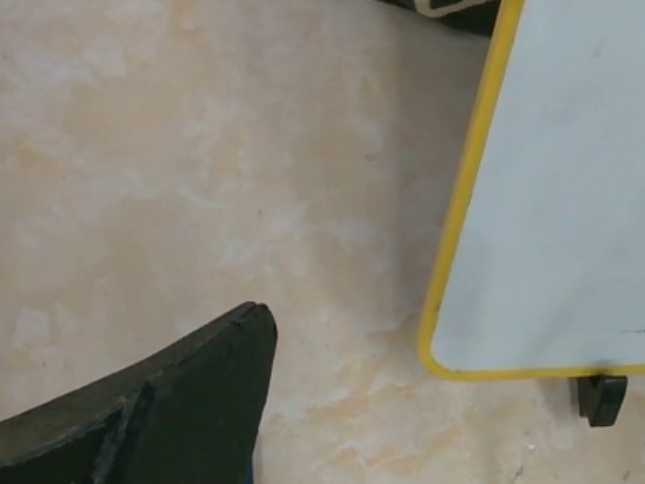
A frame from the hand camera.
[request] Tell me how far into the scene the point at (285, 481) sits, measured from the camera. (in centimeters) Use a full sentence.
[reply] The range from the camera to the point at (285, 481) is 33.1 cm.
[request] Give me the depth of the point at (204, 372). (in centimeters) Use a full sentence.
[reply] The camera sees the point at (204, 372) at a depth of 12.0 cm.
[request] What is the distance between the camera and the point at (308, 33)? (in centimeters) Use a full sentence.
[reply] In this image, the depth of the point at (308, 33) is roughly 38.9 cm.
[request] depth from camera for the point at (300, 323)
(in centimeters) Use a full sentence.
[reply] The point at (300, 323) appears at a camera distance of 35.0 cm.
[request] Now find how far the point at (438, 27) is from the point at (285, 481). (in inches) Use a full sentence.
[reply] The real-world distance between the point at (285, 481) and the point at (438, 27) is approximately 10.0 in.
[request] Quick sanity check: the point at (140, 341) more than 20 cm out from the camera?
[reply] Yes.
